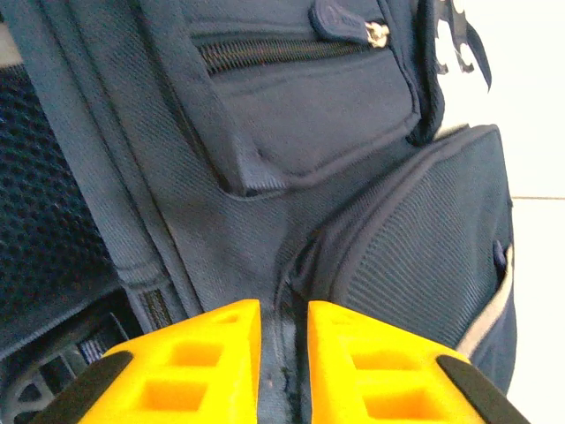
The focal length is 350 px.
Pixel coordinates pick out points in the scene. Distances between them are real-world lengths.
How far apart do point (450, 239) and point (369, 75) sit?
0.079 metres

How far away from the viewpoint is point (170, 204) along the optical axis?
9.4 centimetres

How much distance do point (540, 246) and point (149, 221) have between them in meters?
0.800

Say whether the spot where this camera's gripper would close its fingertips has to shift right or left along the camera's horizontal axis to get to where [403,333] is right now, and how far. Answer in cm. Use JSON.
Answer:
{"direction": "right", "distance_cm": 2.5}

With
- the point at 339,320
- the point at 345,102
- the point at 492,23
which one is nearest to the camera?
the point at 339,320

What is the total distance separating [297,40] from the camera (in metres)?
0.121

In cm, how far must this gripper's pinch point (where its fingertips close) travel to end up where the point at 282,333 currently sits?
1.9

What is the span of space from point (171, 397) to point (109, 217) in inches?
1.96

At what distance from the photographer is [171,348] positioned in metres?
0.068

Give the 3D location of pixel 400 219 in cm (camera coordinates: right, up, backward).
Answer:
(4.3, -0.3, -12.5)

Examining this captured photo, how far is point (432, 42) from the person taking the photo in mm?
169

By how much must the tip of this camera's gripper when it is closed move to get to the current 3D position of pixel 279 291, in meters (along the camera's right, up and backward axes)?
(-0.002, 0.004, -0.015)

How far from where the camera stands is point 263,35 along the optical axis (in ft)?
0.365

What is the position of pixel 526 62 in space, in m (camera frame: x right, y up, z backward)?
(0.347, 0.209, -0.483)

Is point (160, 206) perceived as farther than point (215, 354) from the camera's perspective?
Yes

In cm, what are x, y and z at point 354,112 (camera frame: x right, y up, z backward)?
(2.8, 3.8, -13.3)

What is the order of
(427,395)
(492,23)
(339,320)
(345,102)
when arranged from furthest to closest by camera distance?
(492,23) → (345,102) → (339,320) → (427,395)

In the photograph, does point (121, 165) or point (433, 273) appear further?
point (433, 273)

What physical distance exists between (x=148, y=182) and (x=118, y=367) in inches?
1.85

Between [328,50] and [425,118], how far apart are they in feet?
0.206

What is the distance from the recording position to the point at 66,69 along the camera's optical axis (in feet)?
0.274

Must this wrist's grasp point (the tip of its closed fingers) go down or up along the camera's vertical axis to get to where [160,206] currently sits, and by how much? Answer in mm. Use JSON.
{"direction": "up", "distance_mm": 31}

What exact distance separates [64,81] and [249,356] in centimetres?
7.8

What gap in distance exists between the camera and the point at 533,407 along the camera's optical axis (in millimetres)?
558

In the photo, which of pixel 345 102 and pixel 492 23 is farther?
pixel 492 23

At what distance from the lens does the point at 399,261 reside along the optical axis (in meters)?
0.124

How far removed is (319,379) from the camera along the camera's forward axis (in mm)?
70
